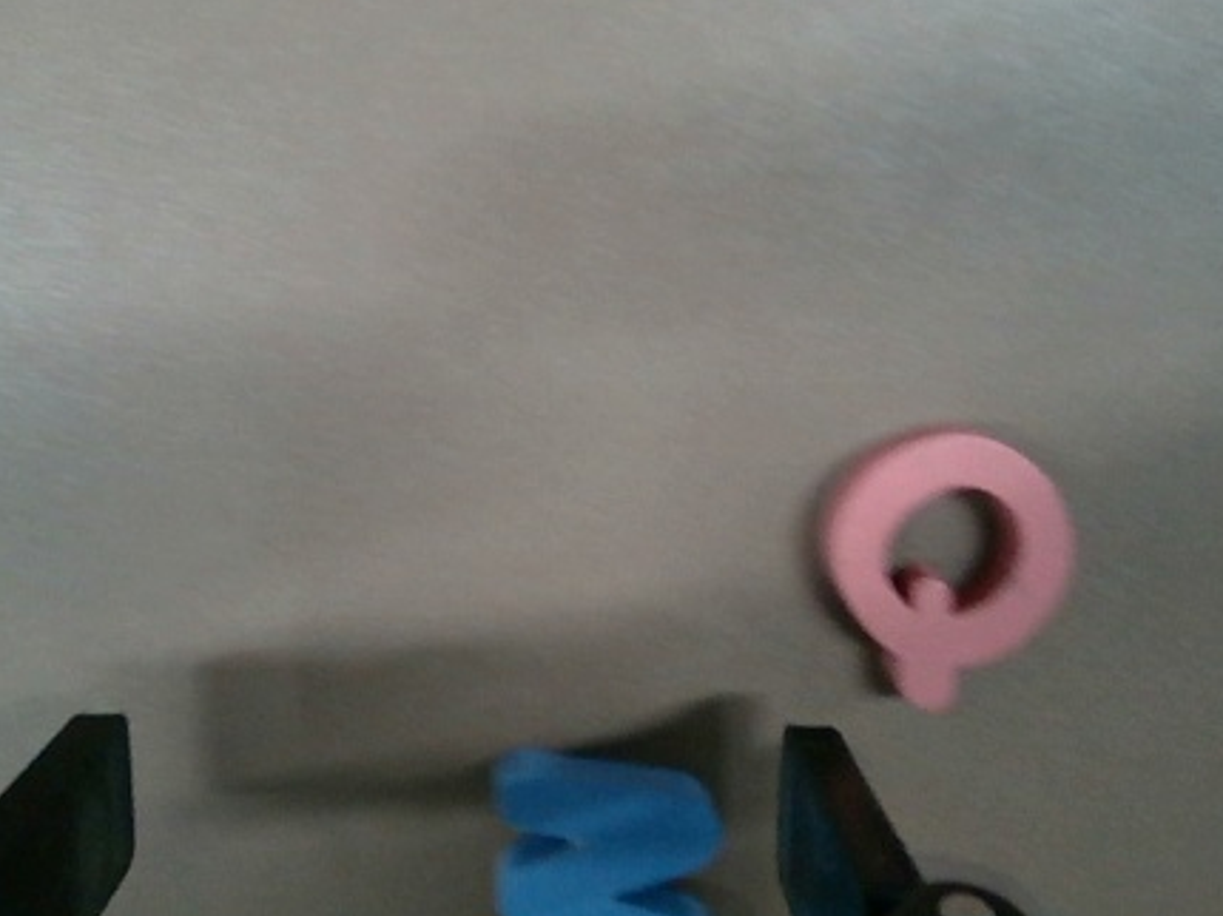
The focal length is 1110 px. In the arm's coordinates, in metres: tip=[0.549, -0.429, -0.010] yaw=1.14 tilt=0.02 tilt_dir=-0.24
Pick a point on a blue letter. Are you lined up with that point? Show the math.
Blue letter: pixel (601, 886)
Going straight down, the gripper lands at: (457, 778)
Gap right in the picture ≈ 0.021 m
Gap up in the picture ≈ -0.011 m
Picture right, in the arm's axes = (cos(yaw), sin(yaw)) = (cos(1.14), sin(1.14)) = (0.418, 0.909)
Picture up, in the arm's axes = (-sin(yaw), cos(yaw)) = (-0.909, 0.418)
Move = gap right × picture right + gap up × picture up = 0.021 × (0.418, 0.909) + (-0.011) × (-0.909, 0.418) = (0.019, 0.014) m
Target = tip + move = (0.549, -0.429) + (0.019, 0.014) = (0.568, -0.415) m
Distance to move = √(0.019² + 0.014²) = 0.024 m
Lined up (within 0.02 m)? 0.024 ≥ 0.02, so no
